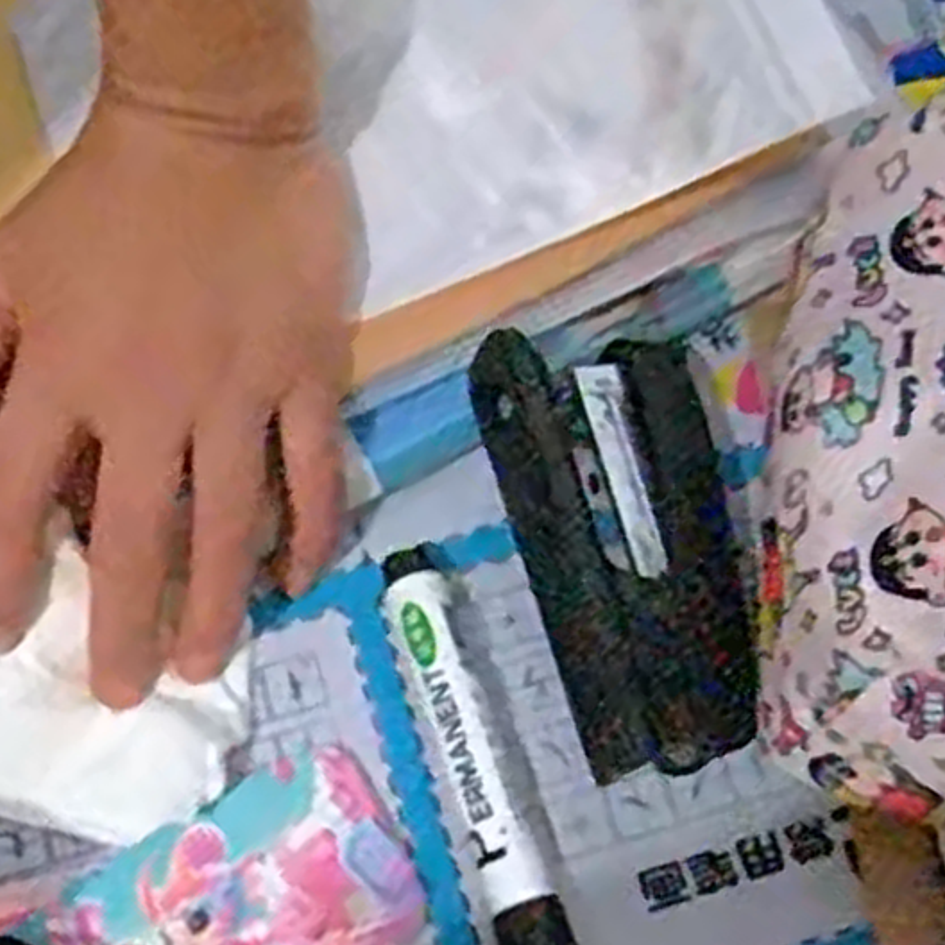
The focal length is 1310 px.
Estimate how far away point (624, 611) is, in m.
0.326
